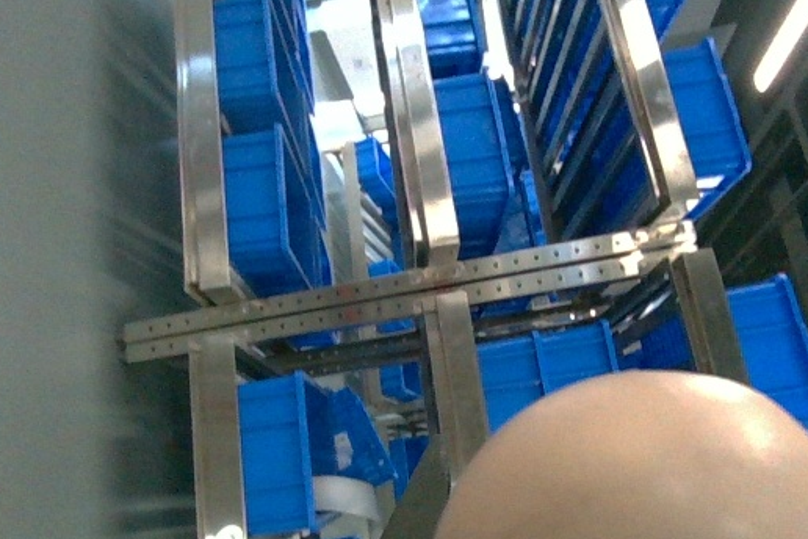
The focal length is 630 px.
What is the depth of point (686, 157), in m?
1.420
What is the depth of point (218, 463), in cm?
139.8
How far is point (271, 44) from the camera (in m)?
1.734
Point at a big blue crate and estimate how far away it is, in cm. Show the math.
Pixel: (447, 0)
Opposite edges: (422, 17), (477, 7)
Size in pixels = sqrt((477 - 422)^2 + (17 - 7)^2) = 56 px
True size: about 15.0 cm
Depth = focal length * true size / size in pixels = 630 * 15.0 / 56 = 168.8 cm
